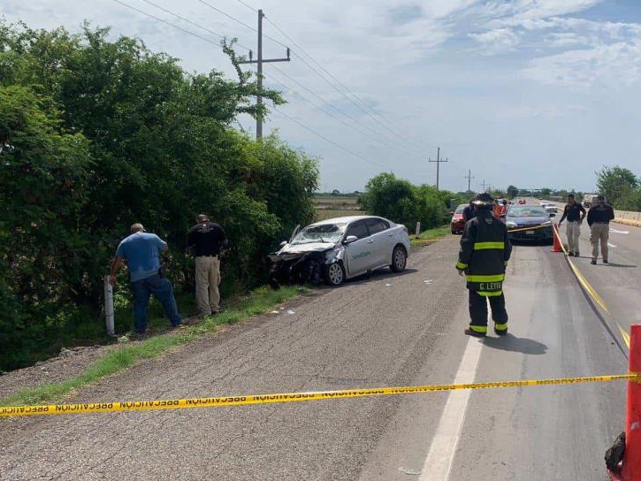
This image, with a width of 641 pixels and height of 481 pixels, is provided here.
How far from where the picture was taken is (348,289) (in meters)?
13.0

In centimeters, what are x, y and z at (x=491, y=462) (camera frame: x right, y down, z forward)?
(112, 146, 414)

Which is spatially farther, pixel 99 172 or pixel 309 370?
pixel 99 172

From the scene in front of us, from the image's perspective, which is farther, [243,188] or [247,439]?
[243,188]

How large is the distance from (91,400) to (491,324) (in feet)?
17.2

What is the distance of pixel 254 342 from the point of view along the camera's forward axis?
8015 mm

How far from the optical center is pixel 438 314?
9489 mm

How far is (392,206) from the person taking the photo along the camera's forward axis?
130 ft

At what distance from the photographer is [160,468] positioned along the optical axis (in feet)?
13.6

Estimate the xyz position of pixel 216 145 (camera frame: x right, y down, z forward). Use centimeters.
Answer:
(-229, -208, 1396)

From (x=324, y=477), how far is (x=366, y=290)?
8753mm

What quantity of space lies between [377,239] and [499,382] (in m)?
9.53

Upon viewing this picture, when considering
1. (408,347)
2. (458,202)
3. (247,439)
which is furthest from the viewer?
(458,202)

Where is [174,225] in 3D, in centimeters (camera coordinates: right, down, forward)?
(-305, -32, 1333)

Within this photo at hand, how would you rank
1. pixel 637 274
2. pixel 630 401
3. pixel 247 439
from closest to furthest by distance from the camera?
pixel 630 401 → pixel 247 439 → pixel 637 274

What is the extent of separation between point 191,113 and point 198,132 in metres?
0.77

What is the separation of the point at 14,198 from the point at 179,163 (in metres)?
4.14

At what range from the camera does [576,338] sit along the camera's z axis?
7.60 m

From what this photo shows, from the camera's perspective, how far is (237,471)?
13.3ft

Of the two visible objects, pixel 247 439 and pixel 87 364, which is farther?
pixel 87 364

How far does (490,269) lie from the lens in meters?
7.73

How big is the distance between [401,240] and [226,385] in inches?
416

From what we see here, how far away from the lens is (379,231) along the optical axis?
15.6 metres
